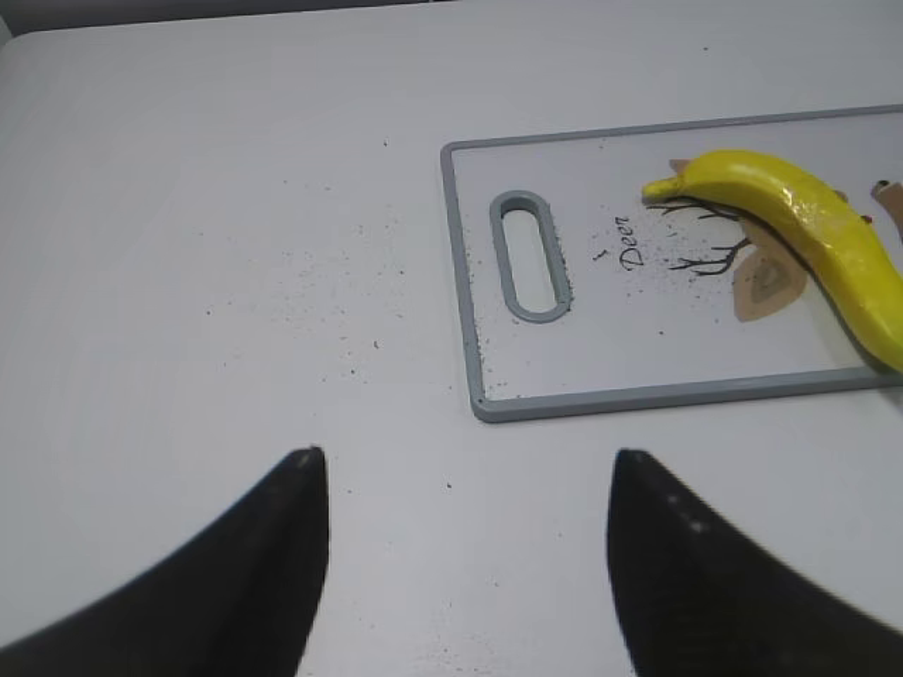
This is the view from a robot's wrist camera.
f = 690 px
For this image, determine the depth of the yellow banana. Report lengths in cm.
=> about 39 centimeters
